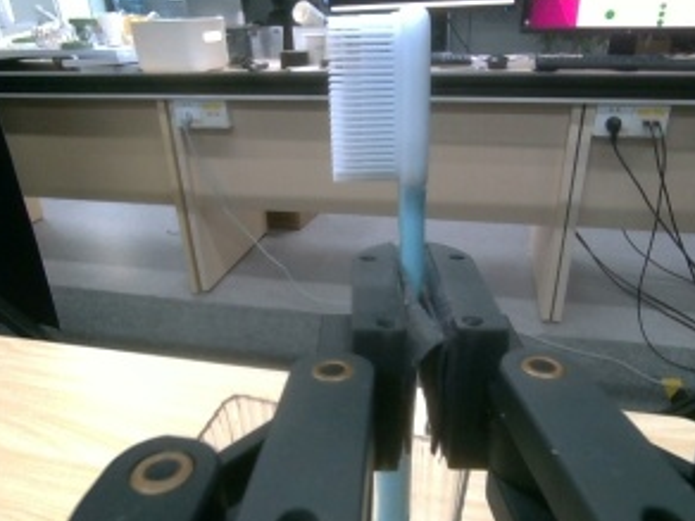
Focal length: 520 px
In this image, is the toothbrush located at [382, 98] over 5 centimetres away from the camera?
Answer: Yes
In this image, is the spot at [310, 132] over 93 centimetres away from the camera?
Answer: Yes
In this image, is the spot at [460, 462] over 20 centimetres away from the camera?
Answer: No
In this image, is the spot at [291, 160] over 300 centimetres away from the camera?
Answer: No
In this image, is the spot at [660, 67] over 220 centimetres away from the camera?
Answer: No
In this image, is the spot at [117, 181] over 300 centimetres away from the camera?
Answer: No
